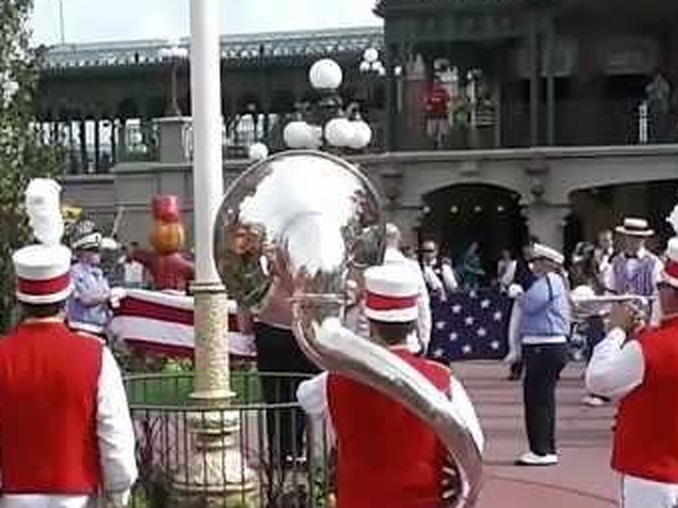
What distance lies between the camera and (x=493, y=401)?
14894 millimetres

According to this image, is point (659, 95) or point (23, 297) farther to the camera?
point (659, 95)

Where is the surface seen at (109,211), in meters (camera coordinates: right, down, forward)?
(-5.34, -1.00, 32.88)

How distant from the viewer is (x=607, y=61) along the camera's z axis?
2905 centimetres

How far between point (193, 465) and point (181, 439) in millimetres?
226

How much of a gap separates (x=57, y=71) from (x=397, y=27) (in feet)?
37.9

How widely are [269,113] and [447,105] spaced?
26.8ft

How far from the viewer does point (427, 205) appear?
29687 mm

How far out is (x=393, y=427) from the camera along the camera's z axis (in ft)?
15.7

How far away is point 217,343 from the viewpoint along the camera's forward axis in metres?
8.40

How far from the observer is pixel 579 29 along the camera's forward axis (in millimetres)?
28902

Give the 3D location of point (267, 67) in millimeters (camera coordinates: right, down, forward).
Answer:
(-1754, -4542, 34708)

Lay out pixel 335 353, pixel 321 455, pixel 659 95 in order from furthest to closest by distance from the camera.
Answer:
pixel 659 95 → pixel 321 455 → pixel 335 353

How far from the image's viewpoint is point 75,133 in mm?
38951

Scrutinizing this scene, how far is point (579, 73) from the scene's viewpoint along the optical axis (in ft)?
95.3

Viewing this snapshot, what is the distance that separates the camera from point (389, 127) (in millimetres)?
27870

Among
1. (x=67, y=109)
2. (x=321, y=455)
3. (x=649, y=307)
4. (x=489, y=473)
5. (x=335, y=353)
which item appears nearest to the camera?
(x=335, y=353)

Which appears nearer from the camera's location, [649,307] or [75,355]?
[75,355]

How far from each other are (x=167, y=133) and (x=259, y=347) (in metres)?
19.8

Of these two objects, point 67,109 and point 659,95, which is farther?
point 67,109

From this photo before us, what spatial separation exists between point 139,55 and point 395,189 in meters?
12.5

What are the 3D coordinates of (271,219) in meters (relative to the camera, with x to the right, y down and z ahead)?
(-0.31, -0.16, 6.50)

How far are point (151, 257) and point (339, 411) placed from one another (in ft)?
33.8
